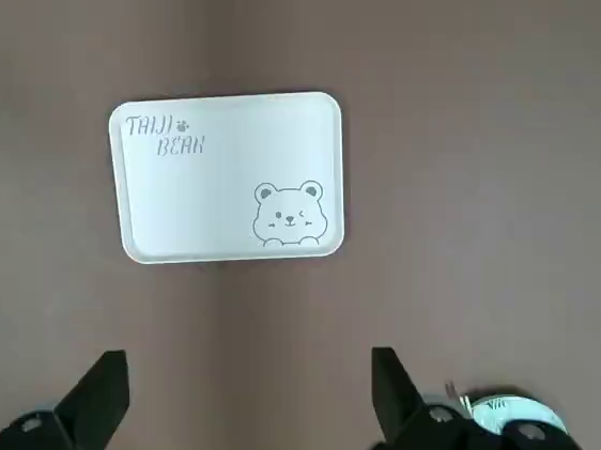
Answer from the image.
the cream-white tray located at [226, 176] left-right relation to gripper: Left
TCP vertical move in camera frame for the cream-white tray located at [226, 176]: Up
